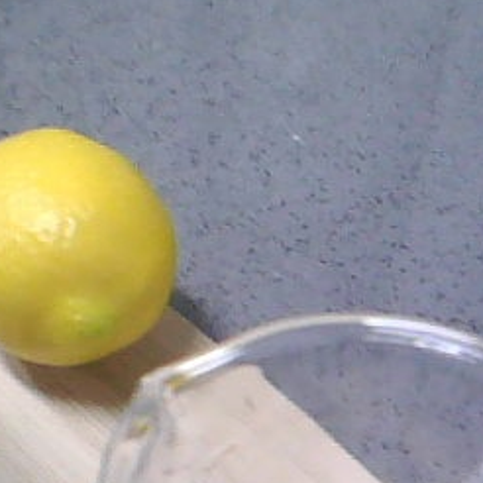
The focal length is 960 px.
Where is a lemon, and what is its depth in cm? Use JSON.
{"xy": [57, 230], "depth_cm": 25.8}
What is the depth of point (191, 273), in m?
0.368
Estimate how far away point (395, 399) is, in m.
0.106
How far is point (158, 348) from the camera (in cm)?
31.4
